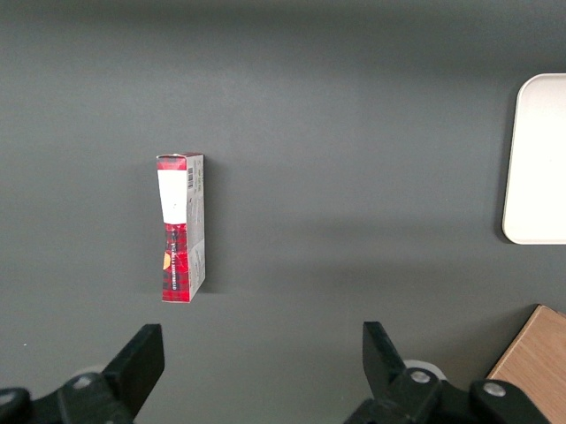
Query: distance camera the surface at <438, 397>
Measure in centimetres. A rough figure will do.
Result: About 9 centimetres.
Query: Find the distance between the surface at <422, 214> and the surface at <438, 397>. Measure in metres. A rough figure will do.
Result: About 0.49 metres.
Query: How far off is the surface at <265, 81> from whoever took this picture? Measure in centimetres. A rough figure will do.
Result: About 51 centimetres.
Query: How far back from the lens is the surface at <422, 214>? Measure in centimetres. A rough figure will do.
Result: About 55 centimetres.
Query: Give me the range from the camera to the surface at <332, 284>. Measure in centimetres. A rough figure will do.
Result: About 57 centimetres.
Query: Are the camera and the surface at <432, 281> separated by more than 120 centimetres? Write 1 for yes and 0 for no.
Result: 0
